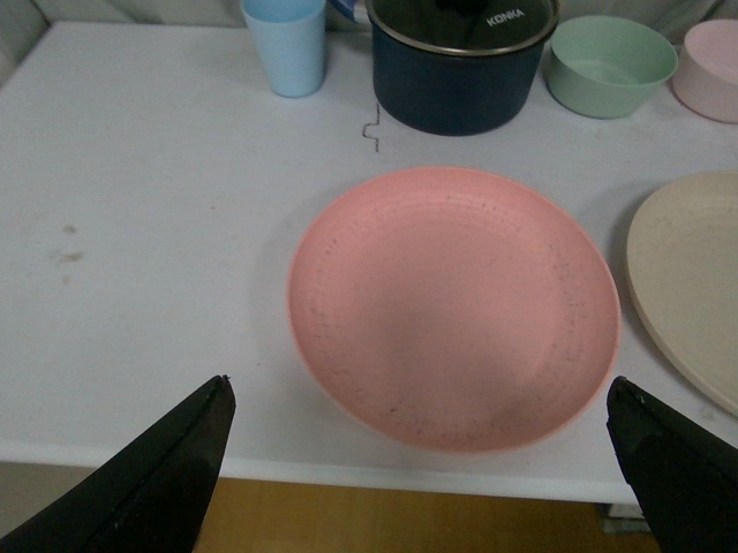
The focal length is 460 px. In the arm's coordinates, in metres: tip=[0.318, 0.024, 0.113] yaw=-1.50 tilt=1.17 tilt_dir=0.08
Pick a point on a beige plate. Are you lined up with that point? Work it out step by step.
Beige plate: pixel (683, 239)
Going straight down, the gripper lands at: (379, 532)
Gap right in the image ≈ 0.242 m
Gap up in the image ≈ 0.207 m
Image right, in the arm's axes = (cos(yaw), sin(yaw)) = (cos(-1.50), sin(-1.50)) = (0.071, -0.997)
Image up, in the arm's axes = (-sin(yaw), cos(yaw)) = (0.997, 0.071)
Move = gap right × image right + gap up × image up = 0.242 × (0.071, -0.997) + 0.207 × (0.997, 0.071) = (0.224, -0.227) m
New position = tip + move = (0.318, 0.024) + (0.224, -0.227) = (0.542, -0.203) m
Distance to move = √(0.224² + (-0.227)²) = 0.319 m
Lined up (within 0.02 m)? 0.319 ≥ 0.02, so no
